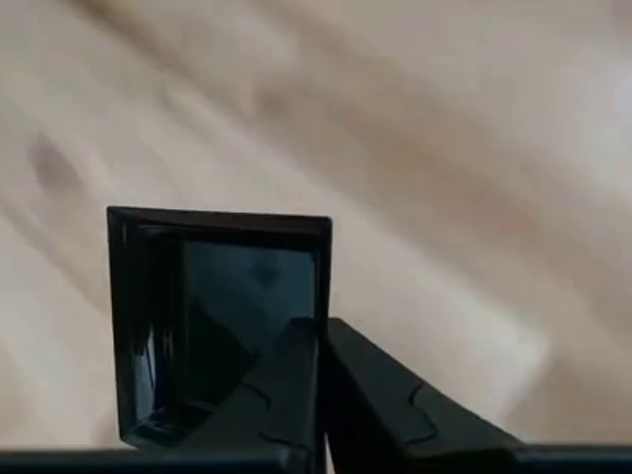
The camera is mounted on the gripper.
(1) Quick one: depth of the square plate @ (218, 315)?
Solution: About 11.8 centimeters.
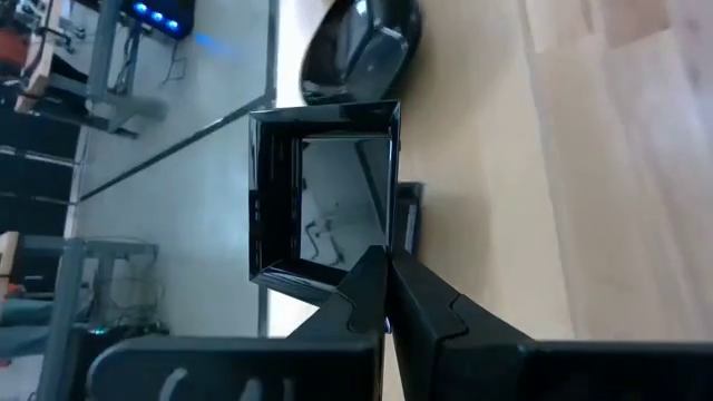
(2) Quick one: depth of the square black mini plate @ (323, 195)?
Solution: About 13.0 centimeters.
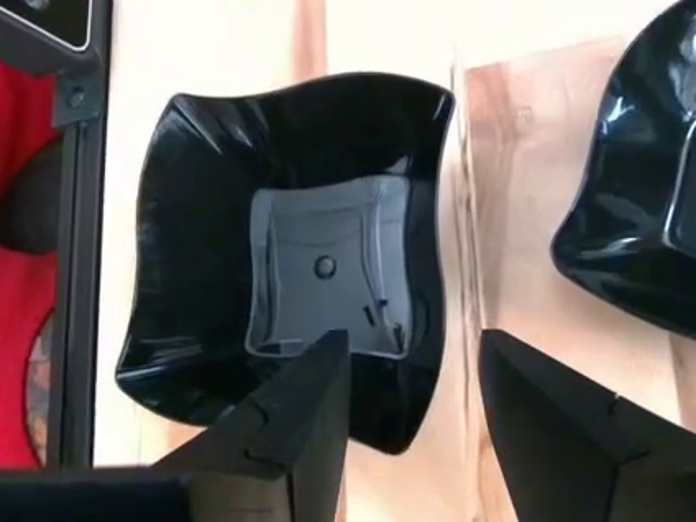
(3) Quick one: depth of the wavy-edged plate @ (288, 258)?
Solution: About 16.7 centimeters.
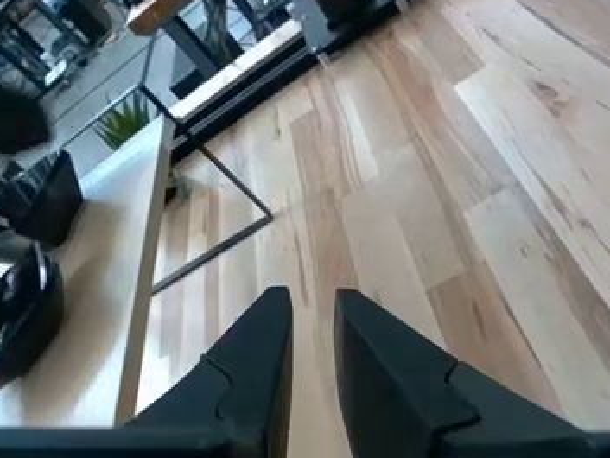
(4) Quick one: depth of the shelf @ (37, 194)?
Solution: About 40.5 centimeters.
